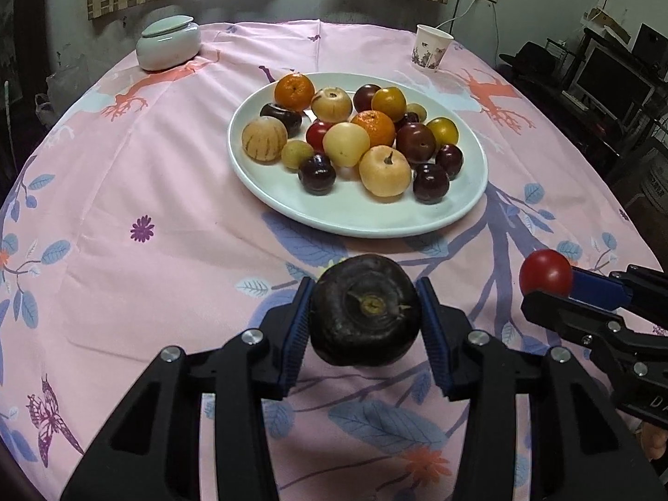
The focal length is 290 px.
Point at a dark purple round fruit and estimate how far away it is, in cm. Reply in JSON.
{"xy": [365, 315], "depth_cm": 9.9}
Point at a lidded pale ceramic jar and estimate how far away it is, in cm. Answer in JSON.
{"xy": [168, 40], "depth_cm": 34.7}
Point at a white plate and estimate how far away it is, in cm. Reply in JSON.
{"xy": [365, 213], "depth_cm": 23.1}
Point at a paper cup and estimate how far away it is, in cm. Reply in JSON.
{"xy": [431, 46], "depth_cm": 45.0}
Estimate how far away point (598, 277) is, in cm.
11.6
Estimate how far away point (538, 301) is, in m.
0.112
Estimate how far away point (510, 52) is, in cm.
117.2
